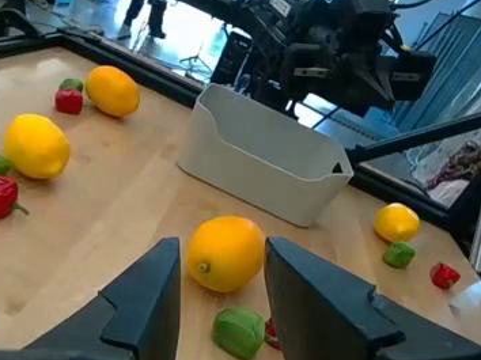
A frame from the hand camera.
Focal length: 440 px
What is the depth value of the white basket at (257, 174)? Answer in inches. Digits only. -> 19.2
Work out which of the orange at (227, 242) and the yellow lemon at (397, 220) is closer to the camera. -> orange
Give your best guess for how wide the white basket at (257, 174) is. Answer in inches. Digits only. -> 7.0
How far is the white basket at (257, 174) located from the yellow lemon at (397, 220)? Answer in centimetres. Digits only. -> 20.8
